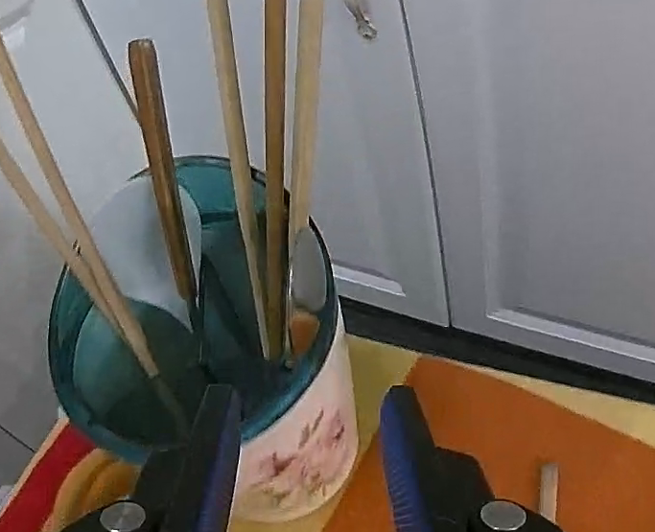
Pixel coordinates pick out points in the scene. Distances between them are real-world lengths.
dist the spot at (355, 465) to the spot at (70, 28) = 26.5 inches.
real distance the spot at (197, 280) to the spot at (428, 260) = 21.3 inches.
foreground pick, the spot at (355, 465) vs the spot at (231, 101) = The spot at (231, 101).
nearer item, the spot at (167, 473) vs the spot at (197, 280) = The spot at (167, 473).
the spot at (70, 28) observed depth = 27.0 inches.
the spot at (428, 260)/the spot at (71, 271) farther from lens = The spot at (428, 260).
direct distance the spot at (167, 473)–the spot at (231, 101) = 6.5 inches.
